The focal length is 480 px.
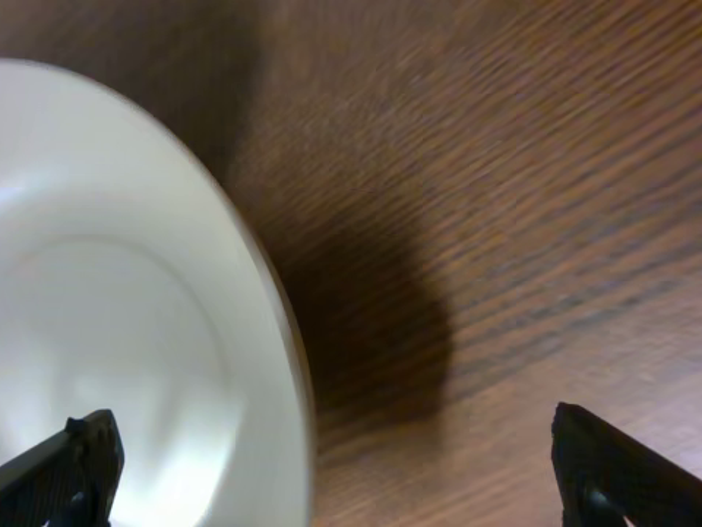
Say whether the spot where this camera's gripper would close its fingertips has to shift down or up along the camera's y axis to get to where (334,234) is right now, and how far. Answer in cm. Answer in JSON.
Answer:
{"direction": "up", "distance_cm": 4.3}

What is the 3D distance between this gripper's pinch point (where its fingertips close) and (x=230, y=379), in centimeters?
6.3

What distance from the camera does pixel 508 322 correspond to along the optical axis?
136 millimetres

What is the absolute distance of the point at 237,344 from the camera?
0.144 metres

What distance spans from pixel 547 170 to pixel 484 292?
3.8 cm

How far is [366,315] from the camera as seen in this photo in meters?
0.145

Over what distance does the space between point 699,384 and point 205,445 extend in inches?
5.62

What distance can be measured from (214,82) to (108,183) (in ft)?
0.162

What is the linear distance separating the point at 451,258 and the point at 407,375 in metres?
0.037

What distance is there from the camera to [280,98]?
0.154 m

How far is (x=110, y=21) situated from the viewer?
17.2 centimetres

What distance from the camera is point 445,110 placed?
14.2 centimetres

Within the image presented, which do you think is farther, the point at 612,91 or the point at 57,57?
the point at 57,57

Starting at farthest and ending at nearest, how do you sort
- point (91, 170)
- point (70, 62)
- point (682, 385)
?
point (70, 62)
point (91, 170)
point (682, 385)

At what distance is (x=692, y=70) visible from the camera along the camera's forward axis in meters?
0.128

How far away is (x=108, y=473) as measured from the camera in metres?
0.090

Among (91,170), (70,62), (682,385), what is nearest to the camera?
(682,385)

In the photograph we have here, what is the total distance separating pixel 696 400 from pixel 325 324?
0.100m

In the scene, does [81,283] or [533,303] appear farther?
[81,283]

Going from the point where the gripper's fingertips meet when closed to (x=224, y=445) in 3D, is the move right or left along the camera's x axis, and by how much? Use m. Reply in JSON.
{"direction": "left", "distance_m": 0.035}

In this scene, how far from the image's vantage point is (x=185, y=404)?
6.13 inches

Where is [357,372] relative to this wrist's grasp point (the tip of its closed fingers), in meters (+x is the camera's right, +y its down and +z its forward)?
(0.007, -0.001, 0.051)

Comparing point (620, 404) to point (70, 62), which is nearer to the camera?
point (620, 404)

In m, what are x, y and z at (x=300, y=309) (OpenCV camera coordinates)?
(-0.016, 0.015, 0.151)

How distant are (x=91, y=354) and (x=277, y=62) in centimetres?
12.1

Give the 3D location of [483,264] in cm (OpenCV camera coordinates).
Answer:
(3.8, 0.0, 13.8)

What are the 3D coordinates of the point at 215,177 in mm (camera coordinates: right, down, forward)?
(-46, -29, 159)
